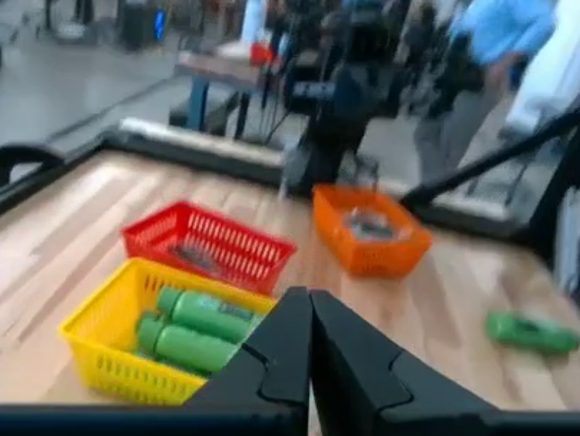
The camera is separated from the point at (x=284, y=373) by 0.065 m.
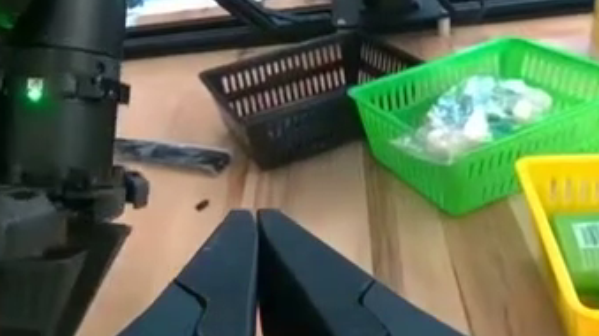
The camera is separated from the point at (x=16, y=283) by 0.219 m.
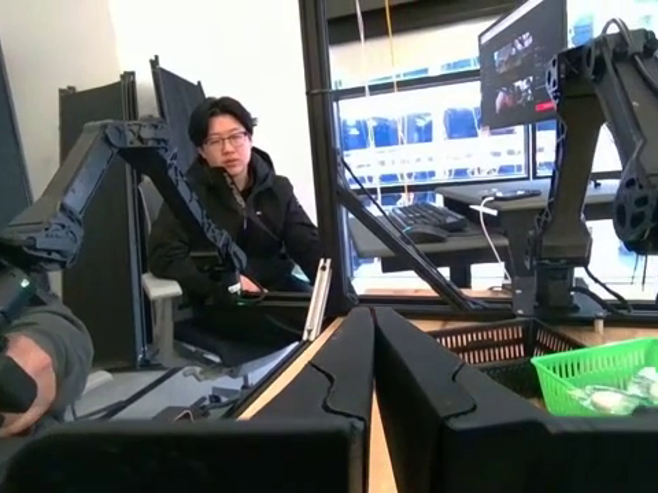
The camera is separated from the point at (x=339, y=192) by 0.756 m.
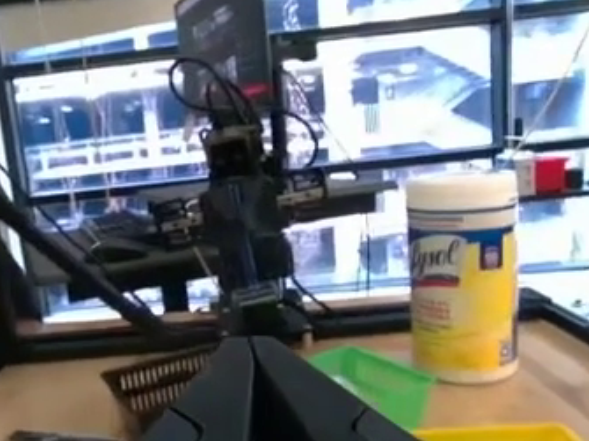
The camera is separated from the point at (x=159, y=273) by 1.047 m.
